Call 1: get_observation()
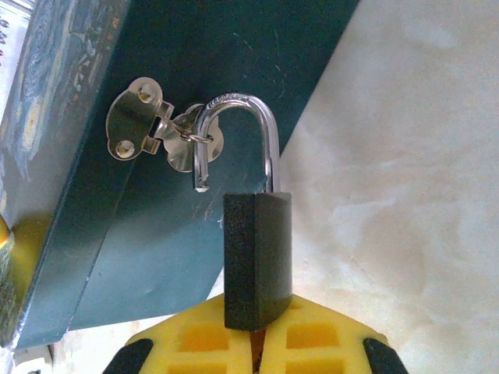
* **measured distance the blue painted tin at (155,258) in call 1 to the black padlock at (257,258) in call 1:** 0.058 meters
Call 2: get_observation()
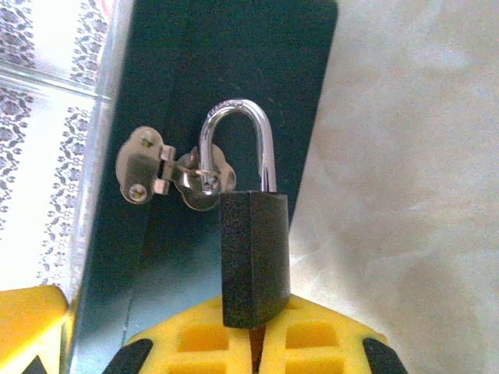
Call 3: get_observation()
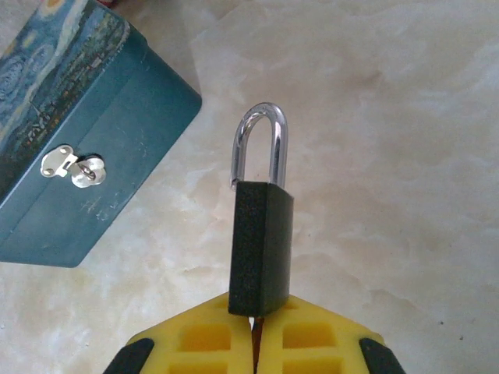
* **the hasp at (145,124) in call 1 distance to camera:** 0.078 meters
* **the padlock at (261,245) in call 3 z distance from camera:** 0.067 meters
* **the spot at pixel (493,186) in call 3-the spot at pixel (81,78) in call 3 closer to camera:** The spot at pixel (493,186) in call 3
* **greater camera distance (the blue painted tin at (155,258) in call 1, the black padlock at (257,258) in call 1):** The blue painted tin
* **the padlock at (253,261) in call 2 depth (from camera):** 0.066 meters
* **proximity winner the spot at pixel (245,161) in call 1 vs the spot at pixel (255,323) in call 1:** The spot at pixel (255,323) in call 1
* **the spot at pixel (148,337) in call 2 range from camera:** 0.065 meters
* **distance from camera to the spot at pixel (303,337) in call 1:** 0.072 meters
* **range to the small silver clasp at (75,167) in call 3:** 0.182 meters
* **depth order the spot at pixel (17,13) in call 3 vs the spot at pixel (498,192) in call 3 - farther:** The spot at pixel (17,13) in call 3
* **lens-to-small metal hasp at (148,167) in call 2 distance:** 0.088 meters
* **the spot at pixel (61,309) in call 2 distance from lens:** 0.122 meters
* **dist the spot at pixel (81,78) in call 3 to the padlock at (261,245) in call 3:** 0.158 meters
